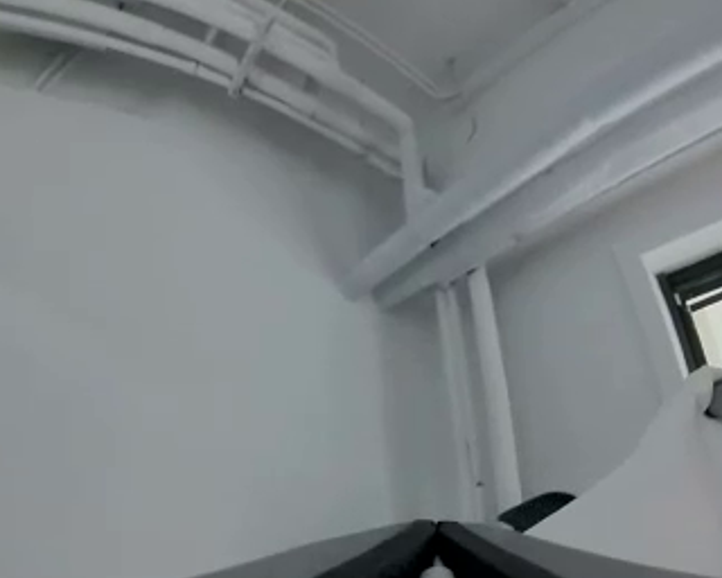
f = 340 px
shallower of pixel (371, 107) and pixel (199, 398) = Pixel (199, 398)
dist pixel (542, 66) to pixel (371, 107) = 95cm
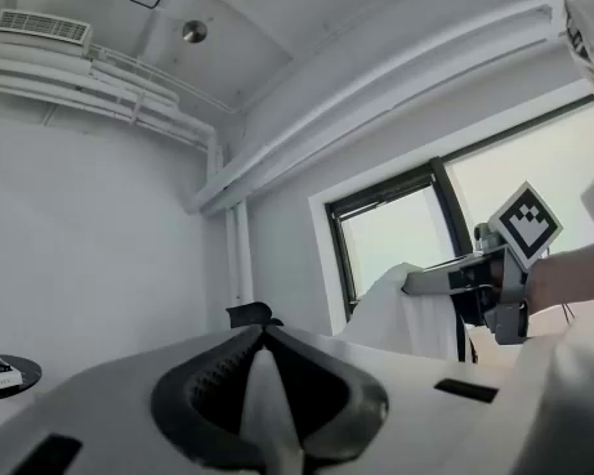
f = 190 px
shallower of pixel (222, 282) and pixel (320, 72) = Pixel (320, 72)
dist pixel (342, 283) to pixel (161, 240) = 171cm
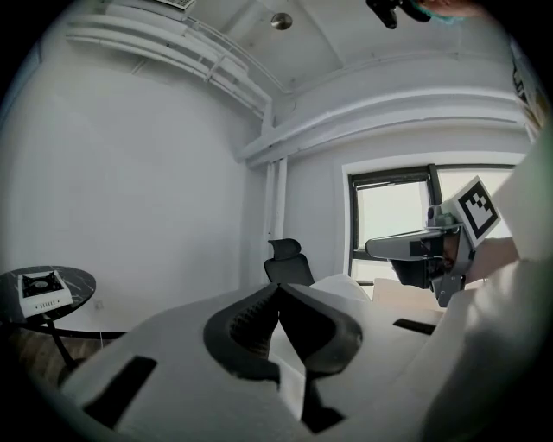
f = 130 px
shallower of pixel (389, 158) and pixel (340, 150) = Pixel (389, 158)
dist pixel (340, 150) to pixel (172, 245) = 199cm
